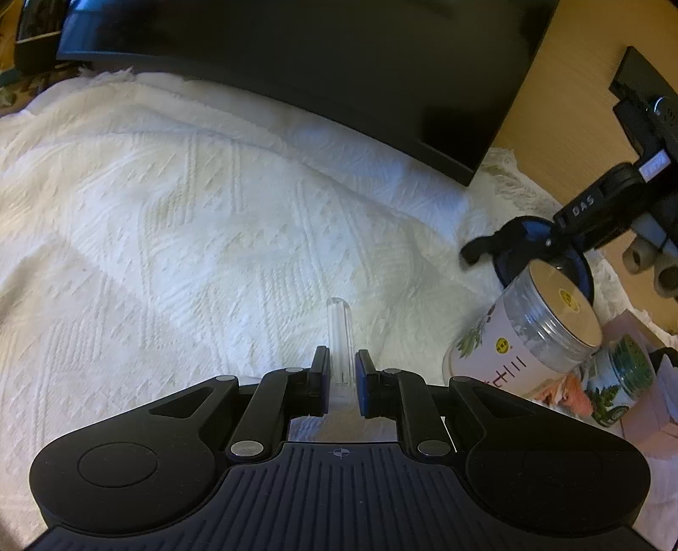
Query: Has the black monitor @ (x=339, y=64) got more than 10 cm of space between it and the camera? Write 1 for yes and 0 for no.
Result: 1
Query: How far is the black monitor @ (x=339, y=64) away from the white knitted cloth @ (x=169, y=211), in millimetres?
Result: 201 mm
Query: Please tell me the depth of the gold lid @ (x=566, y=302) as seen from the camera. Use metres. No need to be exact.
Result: 0.15 m
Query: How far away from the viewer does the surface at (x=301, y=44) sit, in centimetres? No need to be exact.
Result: 24 cm
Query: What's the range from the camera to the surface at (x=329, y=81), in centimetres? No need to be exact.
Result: 25 cm
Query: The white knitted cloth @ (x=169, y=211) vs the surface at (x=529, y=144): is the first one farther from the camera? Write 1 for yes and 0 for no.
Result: 0
